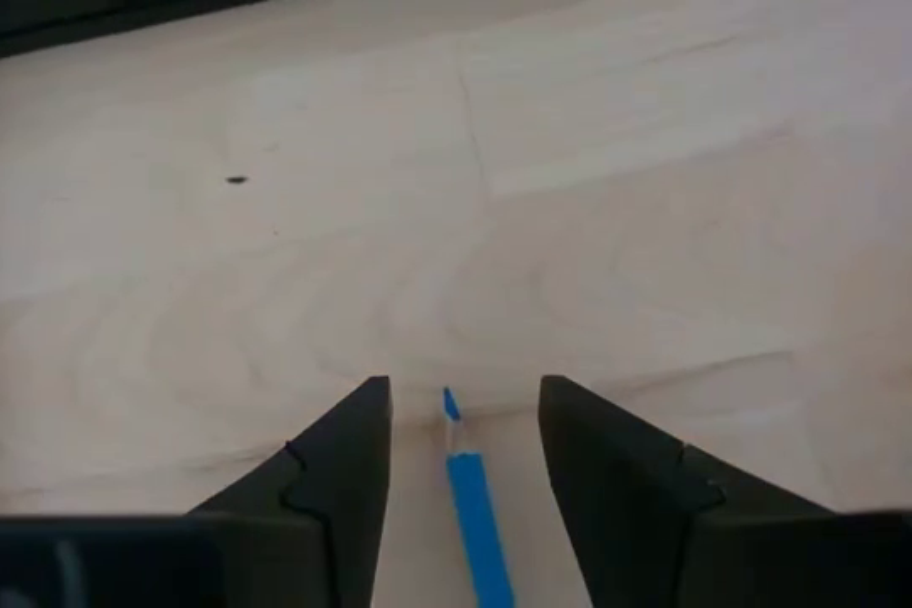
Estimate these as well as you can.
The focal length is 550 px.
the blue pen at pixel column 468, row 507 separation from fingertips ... 2.6 cm
